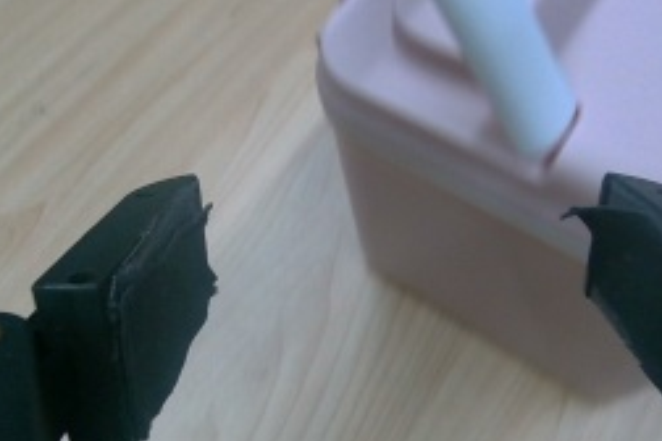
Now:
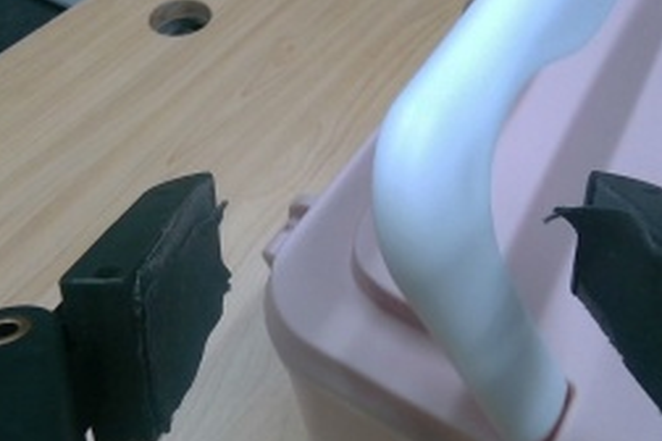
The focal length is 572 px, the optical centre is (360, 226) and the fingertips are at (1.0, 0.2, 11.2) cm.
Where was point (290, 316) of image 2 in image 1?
[338, 69]
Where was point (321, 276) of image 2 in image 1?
[366, 40]
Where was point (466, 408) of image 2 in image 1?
[488, 131]
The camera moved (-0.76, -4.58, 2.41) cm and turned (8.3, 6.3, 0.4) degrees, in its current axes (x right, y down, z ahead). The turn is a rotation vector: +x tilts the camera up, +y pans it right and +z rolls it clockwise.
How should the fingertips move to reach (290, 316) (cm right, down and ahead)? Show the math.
Match in image 1: (338, 69)
Lens distortion: small
Without the rotation = (338, 69) rotated by (-8.3, -6.3, -0.4) degrees = (275, 155)
Parallax in y = 155 - 316 = -161 px
Pixels from centre = 155 - 226 = -71 px
Depth = (focal length * move down - pixels from centre * move ahead) / parallax = (572 * (-4.58) - (-71) * 2.41) / (-161) = (-2619.76 - (-171.11)) / (-161) = -2448.65 / (-161) = 15.2 cm
Right of the camera = (x - centre x) * depth / focal length = (290 - 360) * 15.2 / 572 = -1.9 cm
Down from the camera = (y - centre y) * depth / focal length = (316 - 226) * 15.2 / 572 = 2.4 cm
From the fingertips = (right, down, depth) - fingertips = (-1.9, 2.4, 15.2) - (1.0, 0.2, 11.2) = (-2.9, 2.2, 4.0) cm
Between the fingers? no
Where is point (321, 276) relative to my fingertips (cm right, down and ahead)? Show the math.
Match in image 1: (366, 40)
Lens distortion: small
Without the rotation = (366, 40) rotated by (-8.3, -6.3, -0.4) degrees = (303, 128)
Parallax in y = 128 - 276 = -148 px
Pixels from centre = 128 - 226 = -98 px
Depth = (focal length * move down - pixels from centre * move ahead) / parallax = (572 * (-4.58) - (-98) * 2.41) / (-148) = (-2619.76 - (-236.18)) / (-148) = -2383.58 / (-148) = 16.1 cm
Right of the camera = (x - centre x) * depth / focal length = (321 - 360) * 16.1 / 572 = -1.1 cm
Down from the camera = (y - centre y) * depth / focal length = (276 - 226) * 16.1 / 572 = 1.4 cm
From the fingertips = (right, down, depth) - fingertips = (-1.1, 1.4, 16.1) - (1.0, 0.2, 11.2) = (-2.1, 1.2, 4.9) cm
Between the fingers? no
